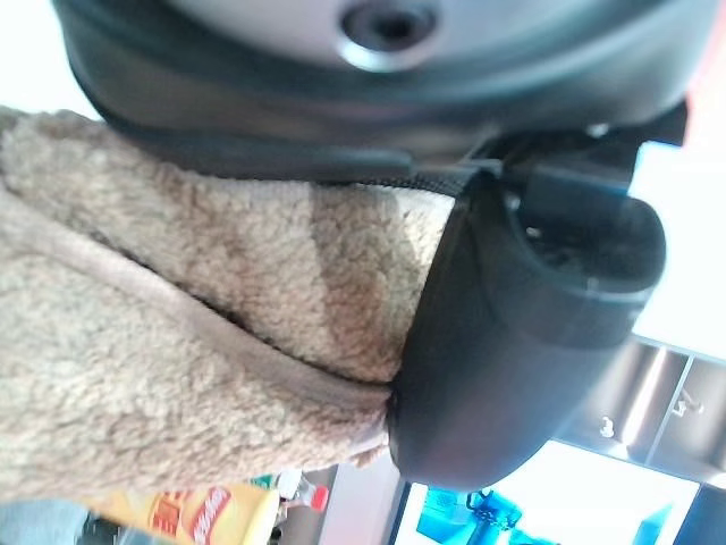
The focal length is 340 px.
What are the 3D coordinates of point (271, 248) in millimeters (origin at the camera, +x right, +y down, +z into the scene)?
(-26, -9, 83)

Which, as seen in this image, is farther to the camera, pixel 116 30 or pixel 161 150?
pixel 161 150

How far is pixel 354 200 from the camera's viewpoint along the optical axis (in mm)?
84

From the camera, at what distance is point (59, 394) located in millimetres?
76

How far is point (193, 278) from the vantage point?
0.084 m

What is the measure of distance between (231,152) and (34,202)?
0.168 feet

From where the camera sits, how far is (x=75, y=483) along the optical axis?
7.7 cm

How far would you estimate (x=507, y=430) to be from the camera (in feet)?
0.216

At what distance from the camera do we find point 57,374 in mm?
76

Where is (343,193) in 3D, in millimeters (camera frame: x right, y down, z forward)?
(-9, -22, 83)

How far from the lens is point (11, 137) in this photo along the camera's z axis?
0.252 feet

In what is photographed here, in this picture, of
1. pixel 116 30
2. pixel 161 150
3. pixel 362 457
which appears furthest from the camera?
pixel 362 457

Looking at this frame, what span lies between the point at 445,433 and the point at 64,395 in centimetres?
8.5

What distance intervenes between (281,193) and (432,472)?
0.242 feet

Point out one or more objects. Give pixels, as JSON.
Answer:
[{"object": "cloth", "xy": [171, 376]}]

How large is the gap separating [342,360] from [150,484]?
55 mm

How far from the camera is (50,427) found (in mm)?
75
